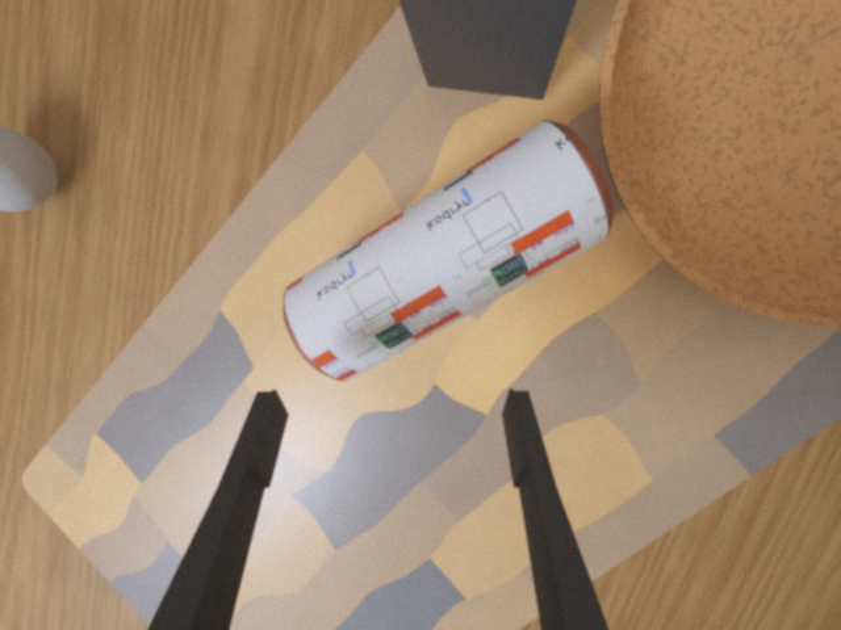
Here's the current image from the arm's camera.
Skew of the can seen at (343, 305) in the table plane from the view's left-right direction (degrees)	31
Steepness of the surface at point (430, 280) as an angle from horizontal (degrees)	13
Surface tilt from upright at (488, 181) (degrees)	57
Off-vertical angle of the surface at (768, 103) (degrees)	90
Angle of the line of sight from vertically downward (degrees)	13
